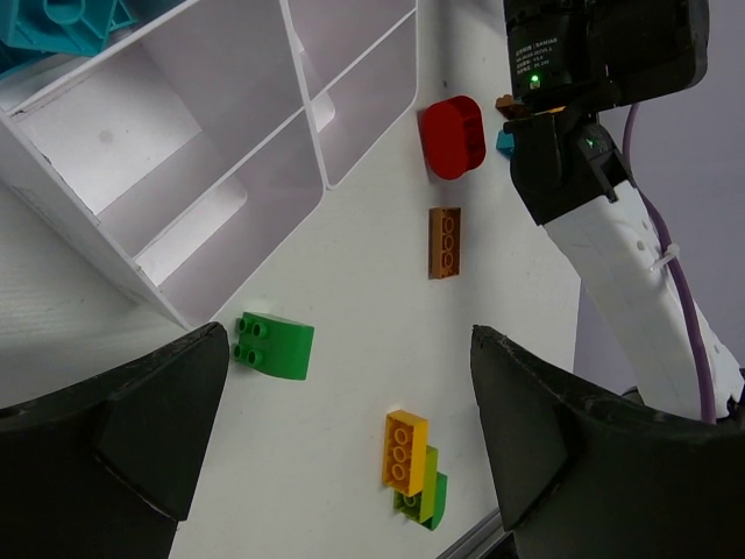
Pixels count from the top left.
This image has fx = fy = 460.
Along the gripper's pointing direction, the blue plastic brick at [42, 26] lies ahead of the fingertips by 3.1 inches.
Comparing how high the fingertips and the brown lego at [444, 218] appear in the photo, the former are lower.
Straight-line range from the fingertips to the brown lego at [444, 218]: 11.2 inches.
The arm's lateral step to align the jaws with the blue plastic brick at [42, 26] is 4.0 inches left.
